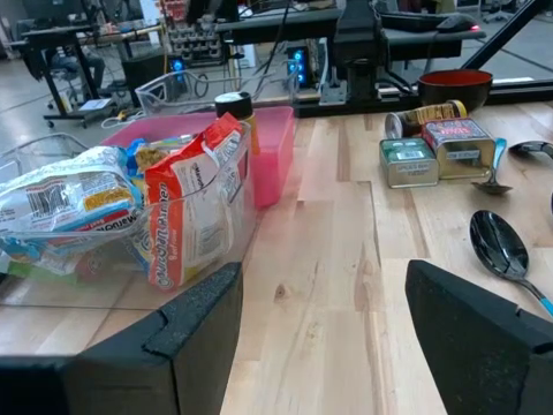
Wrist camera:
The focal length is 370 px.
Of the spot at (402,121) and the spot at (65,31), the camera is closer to the spot at (402,121).
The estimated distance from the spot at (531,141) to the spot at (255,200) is 36.2 centimeters.
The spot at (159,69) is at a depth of 442.6 centimeters.
